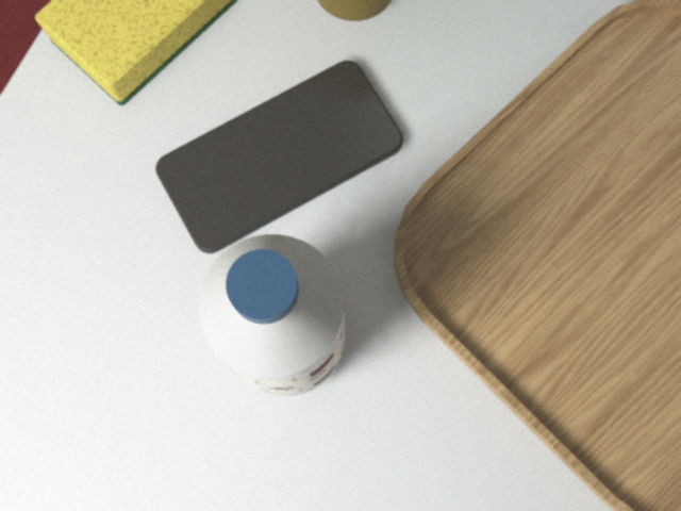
For the bottle at x=275, y=313 and the phone at x=278, y=155, whose distance to the camera is larger? Answer: The phone
How far is it from pixel x=680, y=263 over to the phone at x=278, y=155 in inches? Answer: Approximately 9.8 inches
What is the distance between the camera and pixel x=47, y=418 in inches? Answer: Approximately 19.4 inches
Tell me the distance from the viewpoint to pixel x=534, y=416. [inches] Answer: Approximately 18.8 inches
How far does the camera sit from pixel x=37, y=290 in inches? Answer: Approximately 20.1 inches
How far away does pixel x=420, y=303 sit from the point where this was shot in inches? Answer: Approximately 19.4 inches
Could you estimate how far pixel x=417, y=416 is from the camera in inches? Answer: Approximately 19.3 inches
Estimate the true distance between pixel x=37, y=290 and the bottle at x=275, y=313. [inches] Answer: Approximately 8.7 inches
